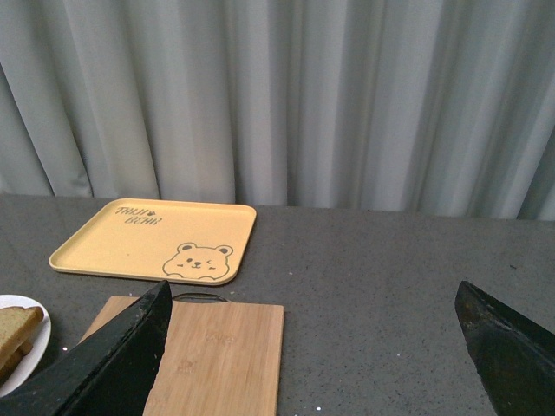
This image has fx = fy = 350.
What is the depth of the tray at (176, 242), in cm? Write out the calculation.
Physical size ≈ 30.7 cm
Opposite edges: (72, 236), (245, 246)
Size in pixels = sqrt((245 - 72)^2 + (246 - 236)^2) = 173 px
Depth = focal length * physical size / size in pixels = 350 * 30.7 / 173 = 62.1 cm
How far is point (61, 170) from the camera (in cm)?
70.9
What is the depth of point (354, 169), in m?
0.715
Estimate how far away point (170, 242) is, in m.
0.606
